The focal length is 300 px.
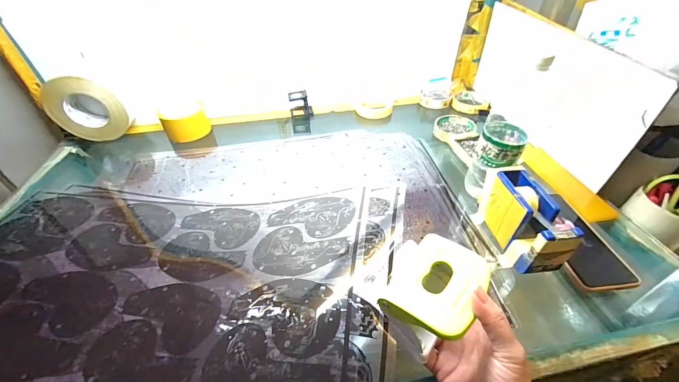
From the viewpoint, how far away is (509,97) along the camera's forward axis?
672 mm

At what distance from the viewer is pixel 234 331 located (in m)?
0.304

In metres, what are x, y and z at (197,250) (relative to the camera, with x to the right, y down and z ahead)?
(-0.199, 0.084, 0.415)

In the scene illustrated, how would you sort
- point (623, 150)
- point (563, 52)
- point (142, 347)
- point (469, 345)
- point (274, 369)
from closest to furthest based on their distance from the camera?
point (274, 369) < point (469, 345) < point (142, 347) < point (623, 150) < point (563, 52)

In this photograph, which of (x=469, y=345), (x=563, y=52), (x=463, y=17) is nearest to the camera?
(x=469, y=345)

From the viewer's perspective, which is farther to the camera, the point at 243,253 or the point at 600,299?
the point at 600,299

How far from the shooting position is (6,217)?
1.598 feet

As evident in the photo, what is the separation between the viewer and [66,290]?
37.8cm

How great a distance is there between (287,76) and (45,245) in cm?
64.3

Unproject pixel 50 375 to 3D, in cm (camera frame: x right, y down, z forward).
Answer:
(-29.8, 18.9, 30.4)

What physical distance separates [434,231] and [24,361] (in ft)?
1.652

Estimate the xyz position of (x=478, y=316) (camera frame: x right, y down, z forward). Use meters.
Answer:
(0.112, 0.101, 0.238)

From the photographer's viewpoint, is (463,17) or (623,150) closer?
(623,150)

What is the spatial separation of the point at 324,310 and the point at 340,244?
0.076 meters

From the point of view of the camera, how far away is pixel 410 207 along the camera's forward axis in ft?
1.562

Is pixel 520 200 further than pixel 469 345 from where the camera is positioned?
Yes

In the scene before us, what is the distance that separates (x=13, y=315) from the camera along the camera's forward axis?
0.352 meters

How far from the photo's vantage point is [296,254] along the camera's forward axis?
13.87 inches

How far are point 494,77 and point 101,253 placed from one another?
2.783ft

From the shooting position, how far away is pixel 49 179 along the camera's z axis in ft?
1.895

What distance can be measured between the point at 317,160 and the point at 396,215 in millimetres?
282

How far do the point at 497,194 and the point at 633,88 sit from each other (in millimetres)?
243

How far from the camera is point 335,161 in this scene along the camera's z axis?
57.5 cm
